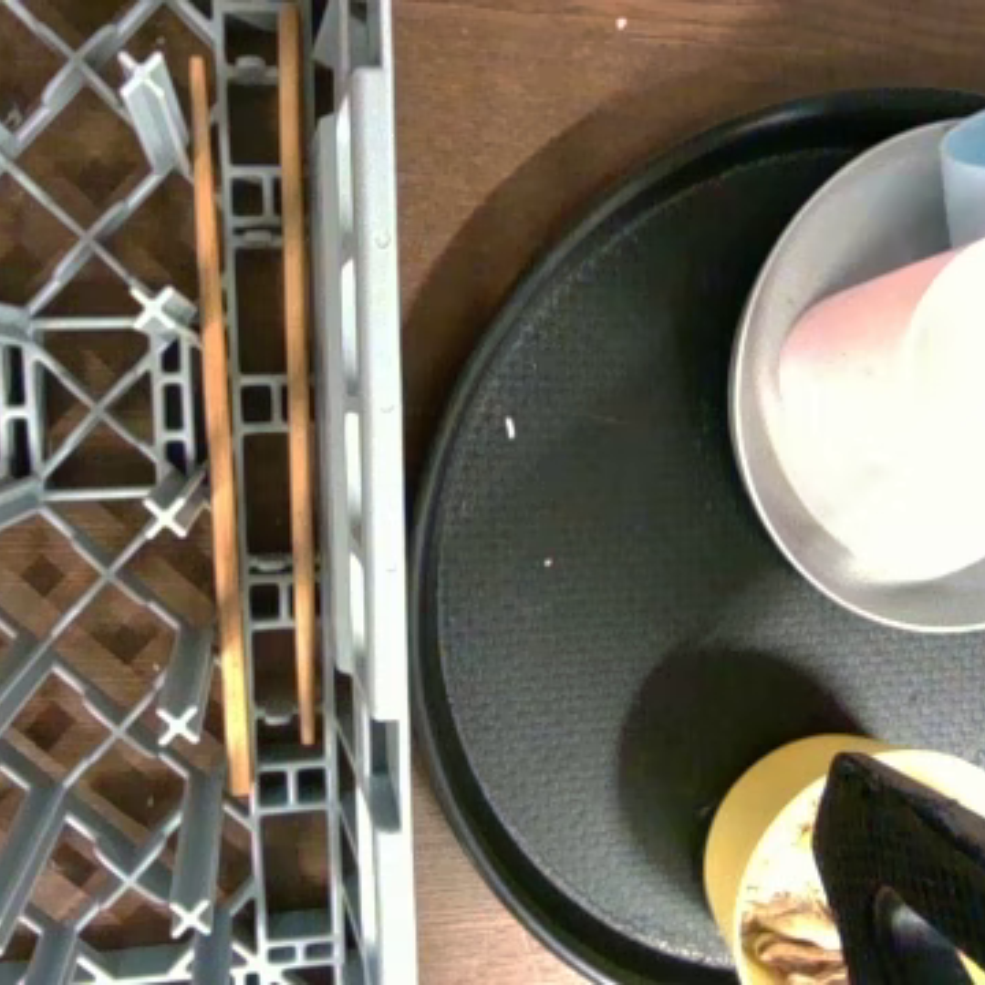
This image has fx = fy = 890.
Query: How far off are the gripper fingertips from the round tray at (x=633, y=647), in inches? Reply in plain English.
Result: Straight-line range from the fingertips to the round tray at (x=633, y=647): 10.4 inches.
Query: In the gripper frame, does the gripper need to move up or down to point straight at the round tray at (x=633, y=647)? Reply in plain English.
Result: In the gripper frame, the vertical direction toward the round tray at (x=633, y=647) is down.
